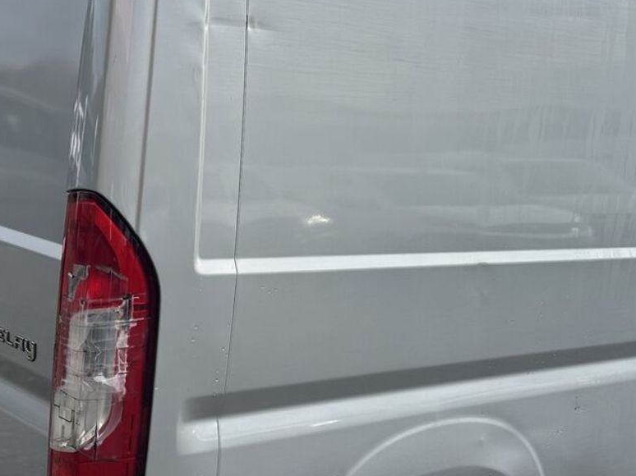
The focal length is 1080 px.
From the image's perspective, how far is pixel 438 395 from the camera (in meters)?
2.57

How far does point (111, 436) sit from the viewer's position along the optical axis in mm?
2030

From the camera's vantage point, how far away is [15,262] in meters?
2.22

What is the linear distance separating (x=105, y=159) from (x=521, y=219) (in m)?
1.17

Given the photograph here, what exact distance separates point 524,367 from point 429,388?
0.36m

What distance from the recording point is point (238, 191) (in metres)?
2.11

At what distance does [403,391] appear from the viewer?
2.49 m

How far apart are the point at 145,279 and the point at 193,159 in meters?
0.25

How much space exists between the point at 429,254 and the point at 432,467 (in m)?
0.51

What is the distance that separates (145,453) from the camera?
6.72ft

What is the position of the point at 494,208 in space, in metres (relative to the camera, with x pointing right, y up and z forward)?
(0.42, 0.07, 2.63)

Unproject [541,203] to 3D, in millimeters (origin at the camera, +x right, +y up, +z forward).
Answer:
(560, 88, 2752)

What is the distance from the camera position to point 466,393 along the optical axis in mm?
2641

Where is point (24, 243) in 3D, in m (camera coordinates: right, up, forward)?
(-0.61, -0.01, 2.20)

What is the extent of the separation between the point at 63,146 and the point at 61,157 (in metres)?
0.02

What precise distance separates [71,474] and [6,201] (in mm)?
607

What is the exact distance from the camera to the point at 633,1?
2950 mm

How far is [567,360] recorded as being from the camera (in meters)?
2.91
